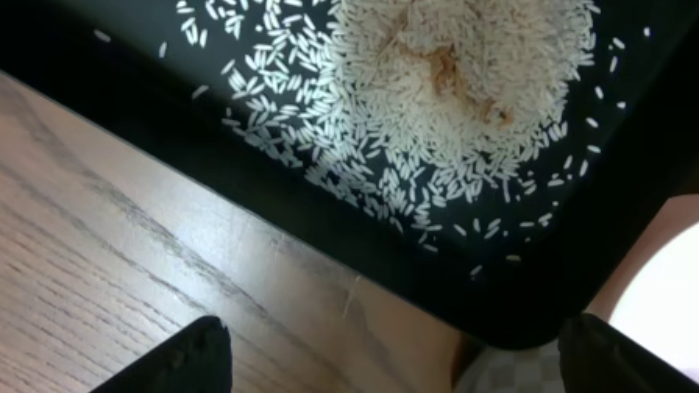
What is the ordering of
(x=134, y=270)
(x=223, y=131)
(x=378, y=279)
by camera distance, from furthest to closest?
(x=134, y=270)
(x=223, y=131)
(x=378, y=279)

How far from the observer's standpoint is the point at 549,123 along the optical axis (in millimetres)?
202

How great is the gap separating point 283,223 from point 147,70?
8.1cm

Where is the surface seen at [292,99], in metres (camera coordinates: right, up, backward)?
(-0.022, 0.038, -0.197)

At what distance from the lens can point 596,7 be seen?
0.188m

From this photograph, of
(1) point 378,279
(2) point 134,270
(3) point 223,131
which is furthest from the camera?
(2) point 134,270

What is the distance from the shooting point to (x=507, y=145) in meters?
0.203

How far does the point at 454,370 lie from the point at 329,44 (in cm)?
15.8

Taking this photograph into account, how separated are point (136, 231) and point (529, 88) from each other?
0.168 metres

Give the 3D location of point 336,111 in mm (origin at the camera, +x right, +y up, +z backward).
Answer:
(-5, 34, -199)

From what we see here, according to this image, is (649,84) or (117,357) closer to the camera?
(649,84)

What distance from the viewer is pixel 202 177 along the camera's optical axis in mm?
167

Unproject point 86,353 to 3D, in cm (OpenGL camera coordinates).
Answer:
(-11.2, -6.7, -23.1)

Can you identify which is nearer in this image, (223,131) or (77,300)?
(223,131)

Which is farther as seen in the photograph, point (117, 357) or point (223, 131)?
point (117, 357)

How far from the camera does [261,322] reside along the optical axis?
229mm

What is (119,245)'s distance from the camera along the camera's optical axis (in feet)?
0.711

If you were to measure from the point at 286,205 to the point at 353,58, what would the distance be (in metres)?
0.061

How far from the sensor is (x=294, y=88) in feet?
0.644

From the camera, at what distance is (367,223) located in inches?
8.31

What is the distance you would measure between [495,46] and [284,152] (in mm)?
91

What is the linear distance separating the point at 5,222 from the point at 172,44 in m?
0.100

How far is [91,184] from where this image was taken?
209mm
